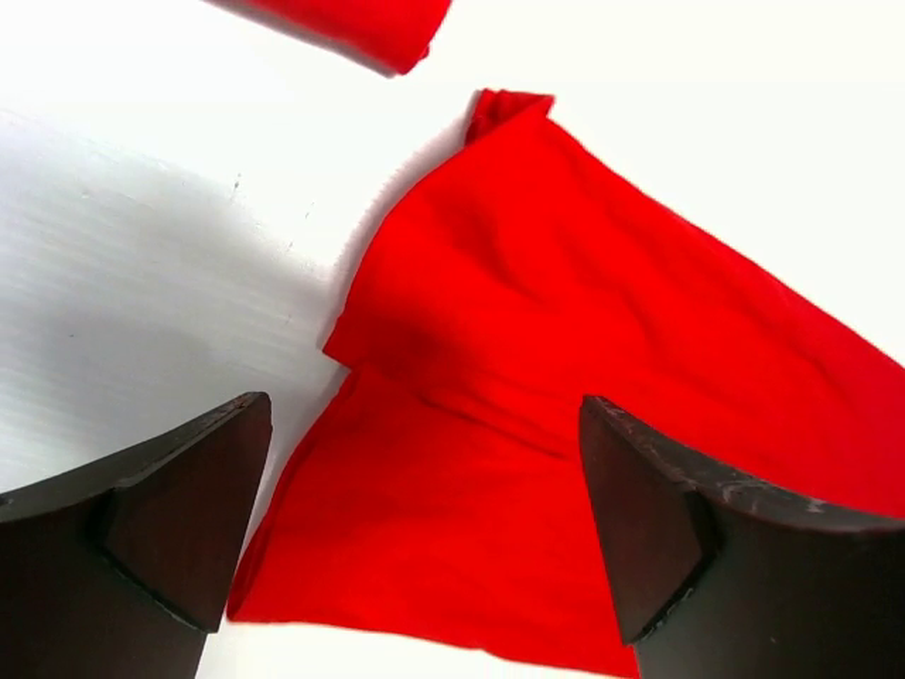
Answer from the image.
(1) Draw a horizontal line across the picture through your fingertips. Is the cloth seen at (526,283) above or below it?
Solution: In the picture, the cloth seen at (526,283) is above the fingertips.
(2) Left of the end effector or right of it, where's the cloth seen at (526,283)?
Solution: Hmm, right.
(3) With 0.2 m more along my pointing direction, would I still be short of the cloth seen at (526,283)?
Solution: No.
